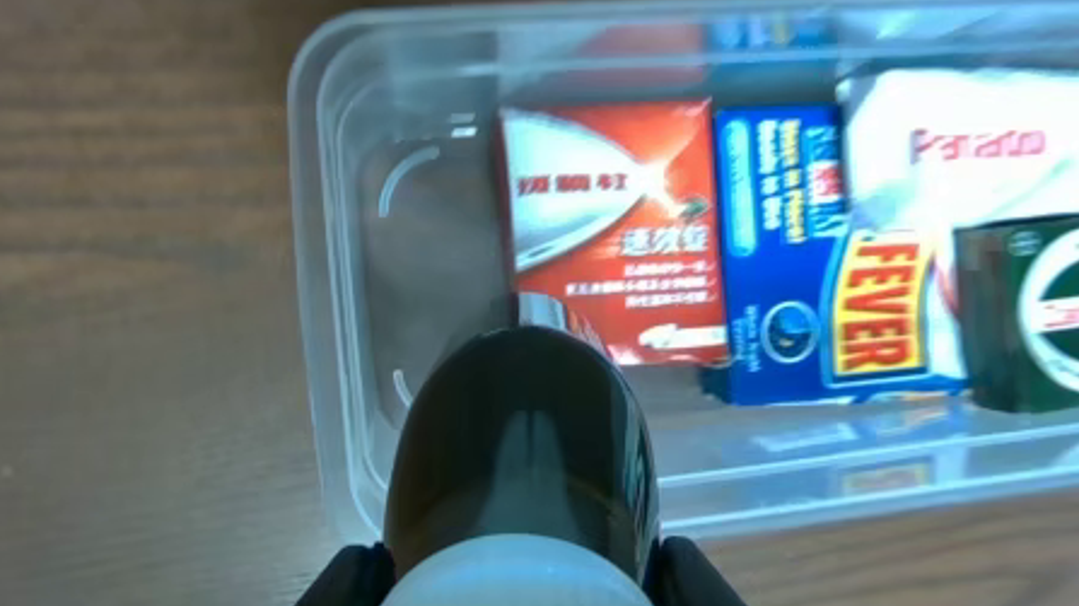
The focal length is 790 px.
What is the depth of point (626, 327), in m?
0.249
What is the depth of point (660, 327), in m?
0.251
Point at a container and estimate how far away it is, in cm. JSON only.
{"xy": [406, 76], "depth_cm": 27.8}
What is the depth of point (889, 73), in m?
0.254
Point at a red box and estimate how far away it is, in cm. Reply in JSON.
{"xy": [611, 162], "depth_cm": 25.2}
